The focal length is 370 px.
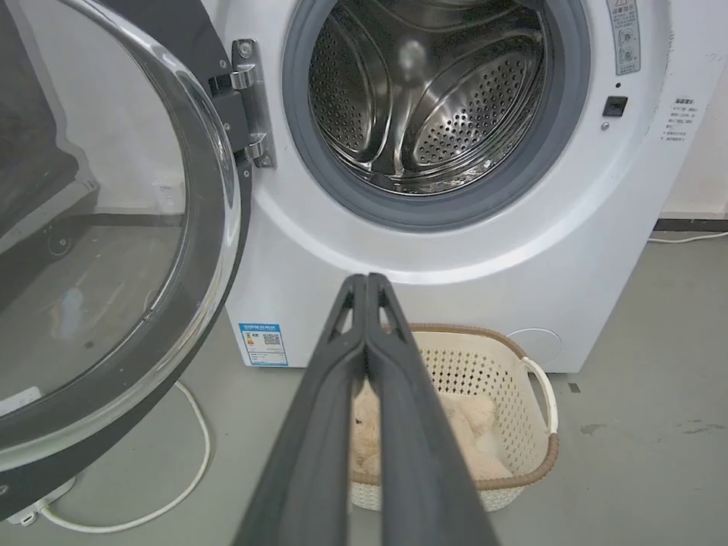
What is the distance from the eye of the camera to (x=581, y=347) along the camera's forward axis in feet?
2.00

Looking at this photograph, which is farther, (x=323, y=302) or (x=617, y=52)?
(x=323, y=302)

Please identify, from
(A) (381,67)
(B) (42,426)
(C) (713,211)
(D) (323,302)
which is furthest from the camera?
(C) (713,211)

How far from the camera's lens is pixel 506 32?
62.0cm

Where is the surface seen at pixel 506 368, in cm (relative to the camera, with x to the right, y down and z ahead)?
(22.0, 14.7, 56.7)

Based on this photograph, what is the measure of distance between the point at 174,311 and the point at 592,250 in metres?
0.51

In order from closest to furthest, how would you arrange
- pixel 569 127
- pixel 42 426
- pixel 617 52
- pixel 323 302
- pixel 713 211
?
pixel 42 426 < pixel 617 52 < pixel 569 127 < pixel 323 302 < pixel 713 211

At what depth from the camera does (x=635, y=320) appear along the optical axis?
0.79 m

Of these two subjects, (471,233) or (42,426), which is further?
(471,233)

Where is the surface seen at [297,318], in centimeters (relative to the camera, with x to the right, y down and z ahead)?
(-10.7, 7.3, 60.2)

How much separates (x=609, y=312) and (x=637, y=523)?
0.969 feet

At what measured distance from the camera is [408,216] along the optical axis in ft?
1.65

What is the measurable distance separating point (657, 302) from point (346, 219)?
79.2cm

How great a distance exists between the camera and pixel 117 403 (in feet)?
0.87

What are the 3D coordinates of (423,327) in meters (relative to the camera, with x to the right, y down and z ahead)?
(0.093, 0.086, 0.584)

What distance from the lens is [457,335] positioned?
1.920 ft

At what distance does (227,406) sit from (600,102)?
27.93 inches

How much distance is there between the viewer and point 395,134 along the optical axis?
77.8 centimetres

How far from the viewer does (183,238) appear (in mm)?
354

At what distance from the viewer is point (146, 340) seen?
0.33m

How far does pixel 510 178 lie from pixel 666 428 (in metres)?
0.52

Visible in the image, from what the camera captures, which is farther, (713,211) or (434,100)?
(713,211)

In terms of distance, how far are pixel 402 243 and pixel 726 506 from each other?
607 mm
